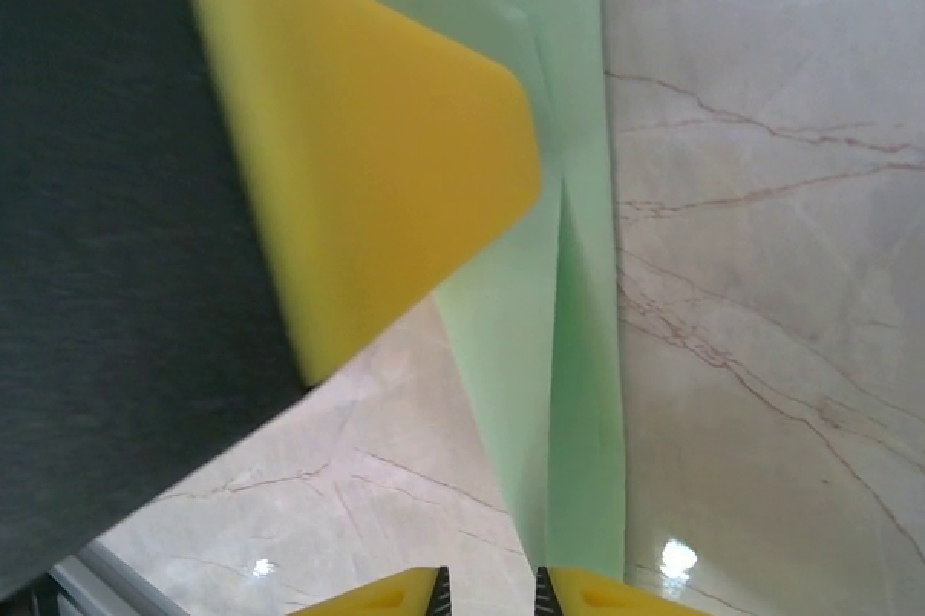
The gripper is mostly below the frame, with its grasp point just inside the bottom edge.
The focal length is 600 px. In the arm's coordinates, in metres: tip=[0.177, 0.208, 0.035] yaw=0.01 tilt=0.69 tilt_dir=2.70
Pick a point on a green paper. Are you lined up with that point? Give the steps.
Green paper: pixel (559, 383)
Going straight down, the gripper lands at: (573, 537)
Error right in the image ≈ -0.003 m
Error up in the image ≈ 0.029 m
Image right, in the arm's axes = (cos(yaw), sin(yaw)) = (cos(0.01), sin(0.01)) = (1.000, 0.010)
Image up, in the arm's axes = (-sin(yaw), cos(yaw)) = (-0.010, 1.000)
Move = error right * image right + error up * image up = -0.003 * (1.000, 0.010) + 0.029 * (-0.010, 1.000) = (-0.003, 0.029) m
New position = tip + move = (0.177, 0.208) + (-0.003, 0.029) = (0.174, 0.237) m
Distance to move = sqrt((-0.003)^2 + 0.029^2) = 0.029 m
Lined up (within 0.02 m)? 0.029 >= 0.02, so no
